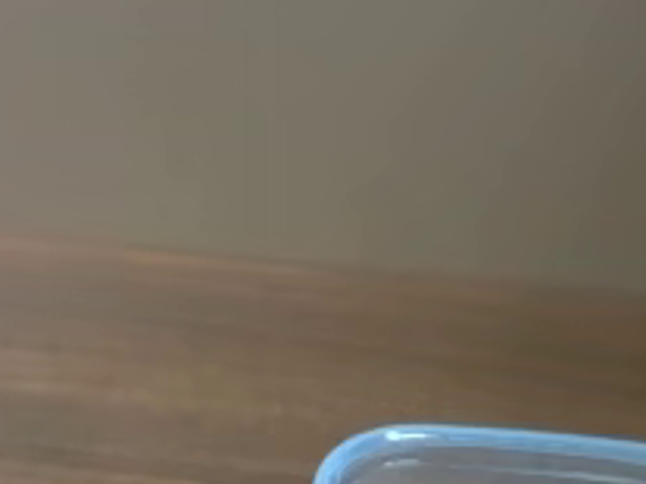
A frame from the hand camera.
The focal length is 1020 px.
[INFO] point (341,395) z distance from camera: 0.498 metres
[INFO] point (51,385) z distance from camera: 0.479 metres
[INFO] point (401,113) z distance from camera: 0.602 metres
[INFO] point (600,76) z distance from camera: 0.590 metres
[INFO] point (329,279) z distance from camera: 0.623 metres
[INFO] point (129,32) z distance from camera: 0.586 metres
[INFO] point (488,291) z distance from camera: 0.626 metres
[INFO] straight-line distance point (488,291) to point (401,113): 0.122 metres
